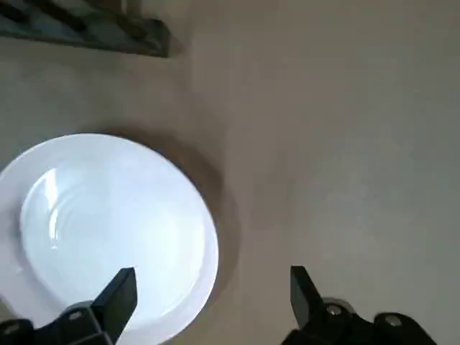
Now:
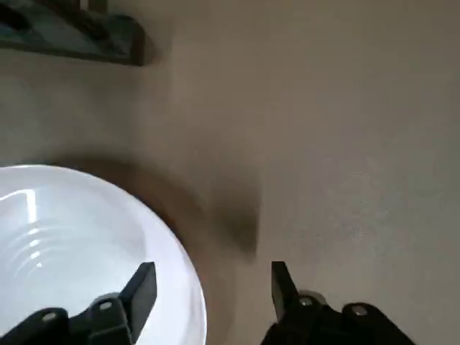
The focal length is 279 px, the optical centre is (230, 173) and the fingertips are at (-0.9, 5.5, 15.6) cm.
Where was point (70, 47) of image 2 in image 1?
[116, 44]
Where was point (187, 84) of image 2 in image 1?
[203, 72]
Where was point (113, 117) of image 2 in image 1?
[145, 98]
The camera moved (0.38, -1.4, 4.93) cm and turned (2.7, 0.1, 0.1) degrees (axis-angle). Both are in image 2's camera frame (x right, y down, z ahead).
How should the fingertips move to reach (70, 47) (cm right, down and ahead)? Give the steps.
In image 1: (116, 44)
Lens distortion: small
With the camera's turn undone = (116, 44) rotated by (-2.7, -0.1, -0.1) degrees = (118, 60)
Parallax in x = 118 − 70 = 48 px
Pixels from centre = 118 − 230 = -112 px
Depth = (focal length × move right − pixels from centre × move ahead) / parallax = (279 × 0.38 − (-112) × 4.93) / 48 = (106.02 − (-552.16)) / 48 = 658.18 / 48 = 13.7 cm
Right of the camera ≈ -8.0 cm
Down from the camera ≈ -6.3 cm
Offset = (right, down, depth) − fingertips = (-8.0, -6.3, 13.7) − (-0.9, 5.5, 15.6) = (-7.1, -11.8, -1.9) cm
If I closed now, would that point be between the fingertips? no
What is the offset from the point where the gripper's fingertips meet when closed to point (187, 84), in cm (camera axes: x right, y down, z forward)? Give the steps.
In image 1: (203, 72)
Lens distortion: small
With the camera's turn undone = (203, 72) rotated by (-2.7, -0.1, -0.1) degrees = (203, 87)
Parallax in x = 203 − 187 = 16 px
Pixels from centre = 203 − 230 = -27 px
Depth = (focal length × move right − pixels from centre × move ahead) / parallax = (279 × 0.38 − (-27) × 4.93) / 16 = (106.02 − (-133.11)) / 16 = 239.13 / 16 = 14.9 cm
Right of the camera = (x − centre x) × depth / focal length = (187 − 230) × 14.9 / 279 = -2.3 cm
Down from the camera = (y − centre y) × depth / focal length = (84 − 173) × 14.9 / 279 = -4.8 cm
Offset = (right, down, depth) − fingertips = (-2.3, -4.8, 14.9) − (-0.9, 5.5, 15.6) = (-1.4, -10.3, -0.7) cm
If I closed now, would that point be between the fingertips? no
